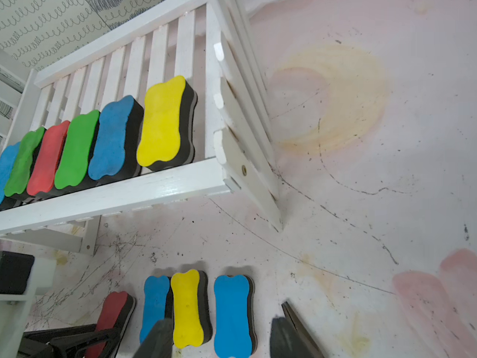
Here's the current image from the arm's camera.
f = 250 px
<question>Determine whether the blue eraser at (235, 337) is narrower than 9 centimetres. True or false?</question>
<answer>true</answer>
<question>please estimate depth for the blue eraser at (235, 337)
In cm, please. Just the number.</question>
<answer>23.7</answer>
